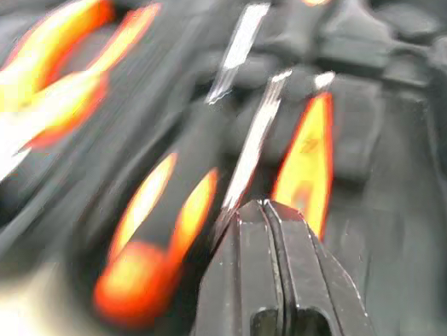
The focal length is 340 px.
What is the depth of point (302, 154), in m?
0.131
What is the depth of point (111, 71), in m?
0.146
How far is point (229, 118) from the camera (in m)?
0.139
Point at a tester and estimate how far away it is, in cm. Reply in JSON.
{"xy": [304, 163], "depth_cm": 12.8}
